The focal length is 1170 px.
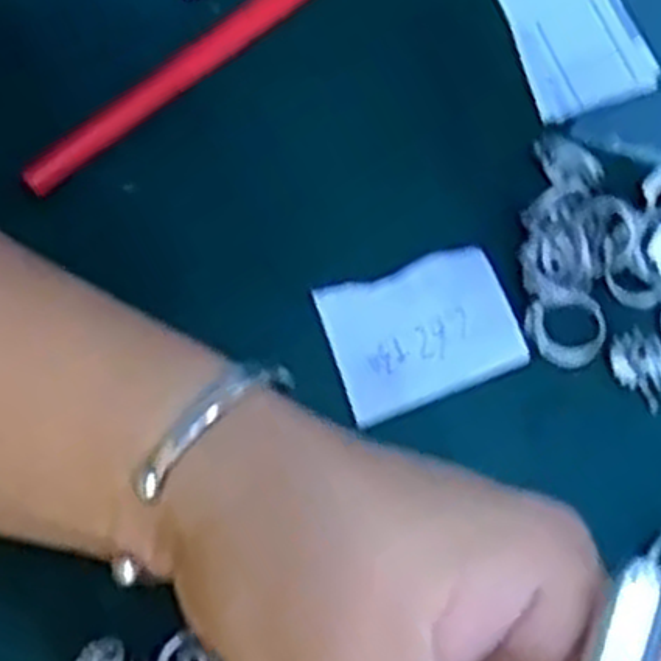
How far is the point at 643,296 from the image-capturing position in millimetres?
334

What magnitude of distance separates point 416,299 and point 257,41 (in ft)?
0.322

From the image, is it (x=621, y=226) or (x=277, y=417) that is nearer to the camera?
(x=277, y=417)

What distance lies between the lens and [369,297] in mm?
339

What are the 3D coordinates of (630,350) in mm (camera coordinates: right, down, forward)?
(85, 6, 327)

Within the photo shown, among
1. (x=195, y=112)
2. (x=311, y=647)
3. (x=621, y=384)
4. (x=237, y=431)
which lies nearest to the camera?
(x=311, y=647)

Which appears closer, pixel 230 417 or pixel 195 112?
pixel 230 417

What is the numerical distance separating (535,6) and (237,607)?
228mm

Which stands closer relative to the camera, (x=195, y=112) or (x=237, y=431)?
(x=237, y=431)

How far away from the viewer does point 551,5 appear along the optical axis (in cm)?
36.6

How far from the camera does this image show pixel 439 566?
219mm

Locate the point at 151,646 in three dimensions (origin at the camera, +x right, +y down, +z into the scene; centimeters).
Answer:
(-4.5, 8.0, 30.2)

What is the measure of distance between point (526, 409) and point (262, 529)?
0.133 m

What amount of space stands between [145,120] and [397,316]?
0.330 ft

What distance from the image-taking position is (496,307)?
0.336 m

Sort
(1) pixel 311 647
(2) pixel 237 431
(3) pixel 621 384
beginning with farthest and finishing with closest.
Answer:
1. (3) pixel 621 384
2. (2) pixel 237 431
3. (1) pixel 311 647

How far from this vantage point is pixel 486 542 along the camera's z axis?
8.78 inches

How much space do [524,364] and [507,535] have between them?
0.115m

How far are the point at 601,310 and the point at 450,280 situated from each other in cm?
4.4

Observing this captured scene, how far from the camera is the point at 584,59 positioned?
0.358 meters

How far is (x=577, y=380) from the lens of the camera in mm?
333

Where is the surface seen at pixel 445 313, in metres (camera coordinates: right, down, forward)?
(0.033, -0.005, 0.336)

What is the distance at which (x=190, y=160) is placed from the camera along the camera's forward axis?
364mm
